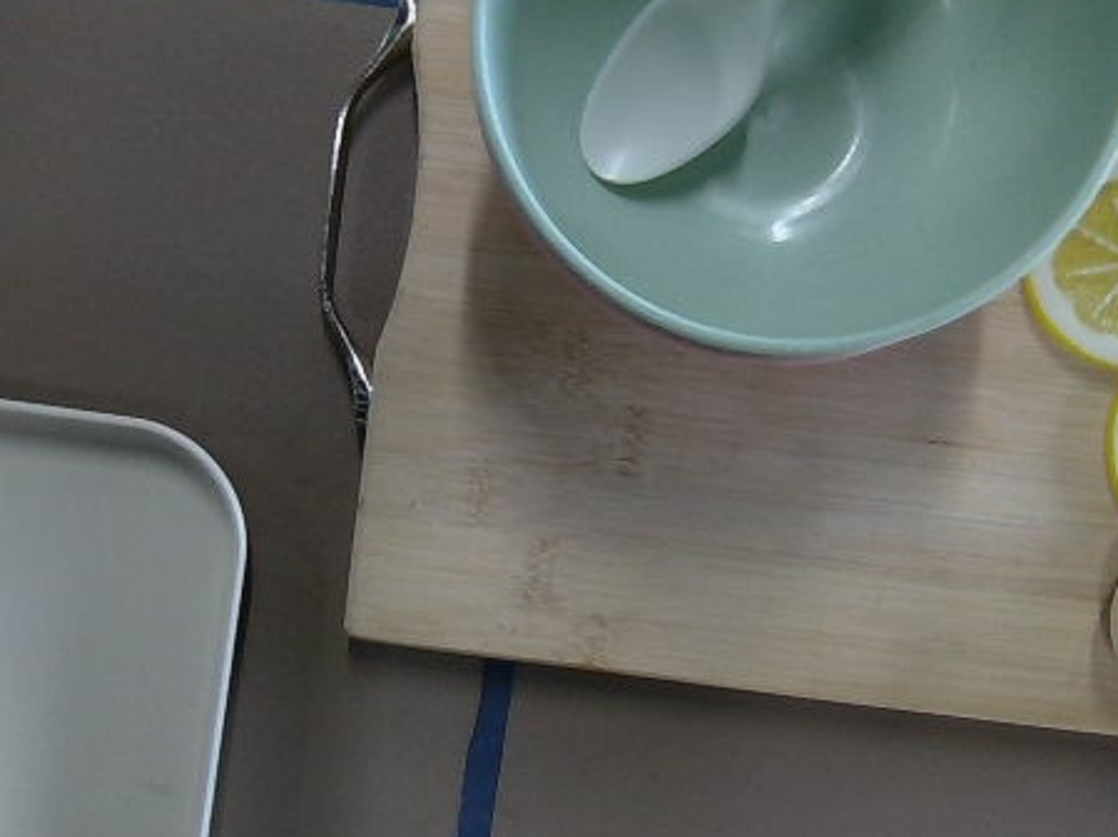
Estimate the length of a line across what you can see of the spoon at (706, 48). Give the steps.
True size ≈ 3.3 cm
Opposite edges: (640, 12), (762, 79)
Apparent size = √((762 - 640)² + (79 - 12)²) = 139 px
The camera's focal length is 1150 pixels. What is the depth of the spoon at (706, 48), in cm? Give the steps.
Depth = focal length · true size / apparent size = 1150 · 3.3 / 139 = 27.3 cm
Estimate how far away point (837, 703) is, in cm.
32.5
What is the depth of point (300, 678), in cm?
32.8
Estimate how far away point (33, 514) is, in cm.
32.6
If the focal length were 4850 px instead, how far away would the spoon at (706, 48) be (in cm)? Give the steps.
Depth = focal length · true size / apparent size = 4850 · 3.3 / 139 = 115.1 cm
